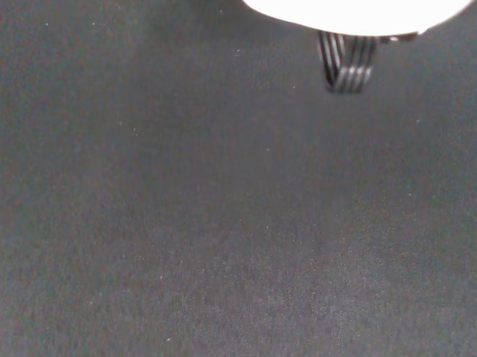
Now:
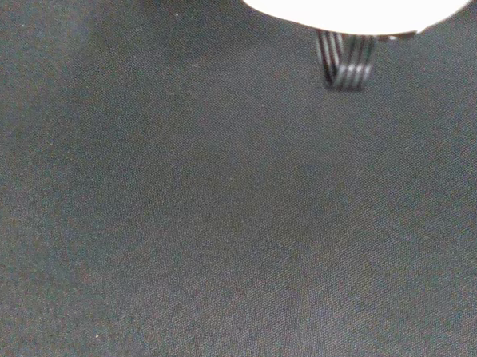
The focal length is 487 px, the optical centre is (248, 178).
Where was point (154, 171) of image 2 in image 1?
[204, 144]
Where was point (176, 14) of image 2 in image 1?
[220, 11]
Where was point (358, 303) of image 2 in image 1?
[375, 251]
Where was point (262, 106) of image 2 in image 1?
[293, 88]
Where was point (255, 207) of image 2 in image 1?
[288, 172]
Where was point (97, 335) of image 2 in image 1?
[161, 277]
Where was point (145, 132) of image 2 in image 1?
[196, 112]
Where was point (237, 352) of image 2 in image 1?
[275, 291]
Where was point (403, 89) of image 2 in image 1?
[415, 70]
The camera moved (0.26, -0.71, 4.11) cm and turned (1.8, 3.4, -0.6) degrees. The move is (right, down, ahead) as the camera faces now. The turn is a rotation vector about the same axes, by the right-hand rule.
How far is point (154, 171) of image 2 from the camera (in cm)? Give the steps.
Match in image 1: (204, 144)
Lens distortion: small
Without the rotation = (204, 144) rotated by (-1.8, -3.4, 0.6) degrees = (175, 159)
Disparity in x = 175 - 154 = 21 px
Pixels from centre = 175 - 248 = -73 px
Depth = (focal length · move right - pixels from centre · move ahead) / disparity = (487 · 0.26 - (-73) · 4.11) / 21 = (126.62 - (-300.03)) / 21 = 426.65 / 21 = 20.3 cm
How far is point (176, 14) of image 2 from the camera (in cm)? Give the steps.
Match in image 1: (220, 11)
Lens distortion: small
Without the rotation = (220, 11) rotated by (-1.8, -3.4, 0.6) degrees = (193, 27)
Disparity in x = 193 - 176 = 17 px
Pixels from centre = 193 - 248 = -55 px
Depth = (focal length · move right - pixels from centre · move ahead) / disparity = (487 · 0.26 - (-55) · 4.11) / 17 = (126.62 - (-226.05)) / 17 = 352.67 / 17 = 20.7 cm
